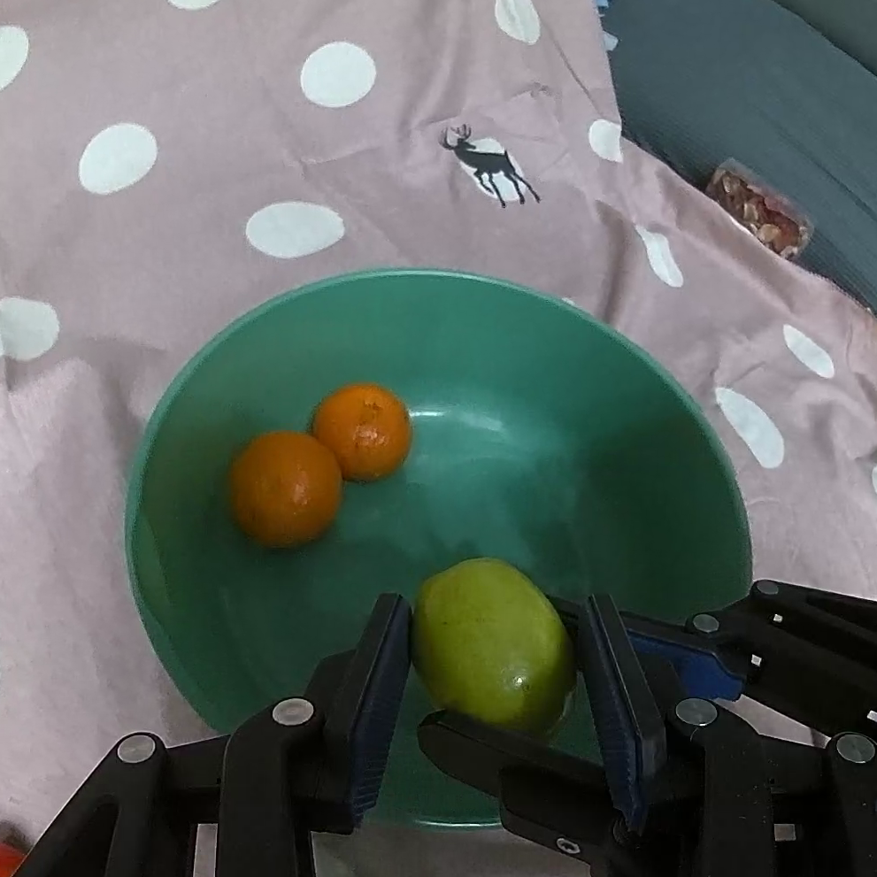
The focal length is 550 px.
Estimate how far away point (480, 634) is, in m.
0.11
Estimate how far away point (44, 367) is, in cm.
19.6
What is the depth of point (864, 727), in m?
0.10
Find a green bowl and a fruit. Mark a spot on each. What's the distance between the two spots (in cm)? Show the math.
Green bowl: pixel (561, 457), depth ≈ 26.1 cm
Fruit: pixel (493, 652), depth ≈ 10.5 cm
Offset in the image plane ≈ 5.3 cm
Depth offset = 26.1 - 10.5 = 15.6 cm
Distance = sqrt(offset in the image plane^2 + depth offset^2) = sqrt(5.3^2 + 15.6^2) = 16.5 cm
